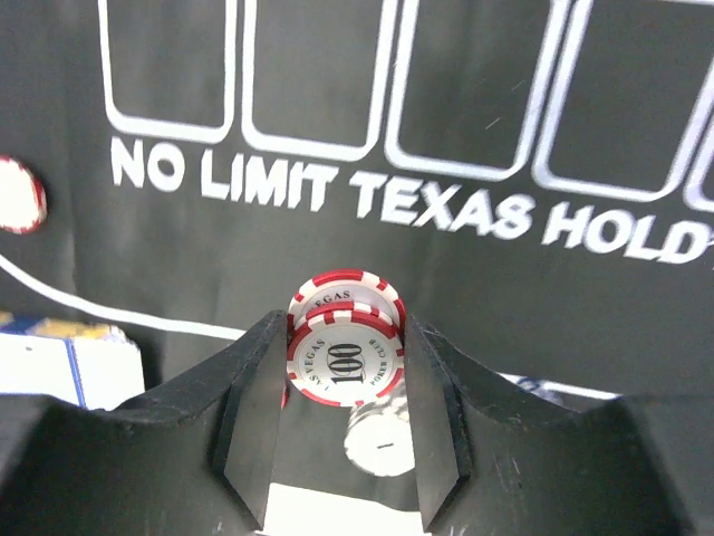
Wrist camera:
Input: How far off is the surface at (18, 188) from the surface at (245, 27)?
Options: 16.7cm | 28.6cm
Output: 16.7cm
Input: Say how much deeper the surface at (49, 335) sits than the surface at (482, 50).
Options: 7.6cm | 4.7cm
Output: 7.6cm
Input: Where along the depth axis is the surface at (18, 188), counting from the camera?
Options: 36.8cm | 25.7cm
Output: 25.7cm
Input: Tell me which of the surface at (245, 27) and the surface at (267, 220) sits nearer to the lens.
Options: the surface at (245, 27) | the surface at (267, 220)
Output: the surface at (245, 27)
